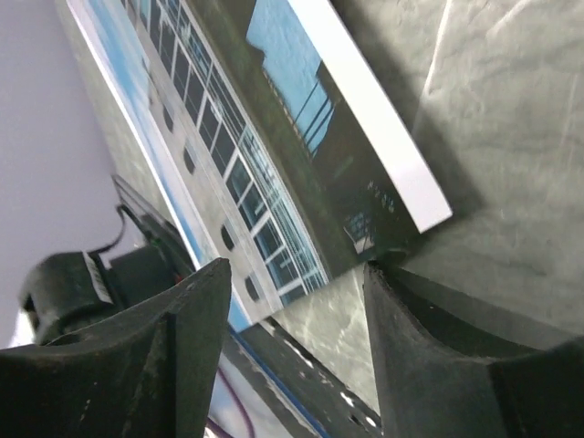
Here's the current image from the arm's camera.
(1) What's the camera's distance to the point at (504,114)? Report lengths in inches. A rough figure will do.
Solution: 3 in
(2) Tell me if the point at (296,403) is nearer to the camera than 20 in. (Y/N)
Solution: Y
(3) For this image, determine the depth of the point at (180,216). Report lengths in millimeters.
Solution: 359 mm
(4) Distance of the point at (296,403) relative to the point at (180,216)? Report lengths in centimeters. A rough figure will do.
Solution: 18 cm
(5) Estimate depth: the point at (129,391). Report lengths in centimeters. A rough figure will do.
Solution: 7 cm
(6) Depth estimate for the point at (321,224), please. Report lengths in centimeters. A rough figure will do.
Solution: 16 cm
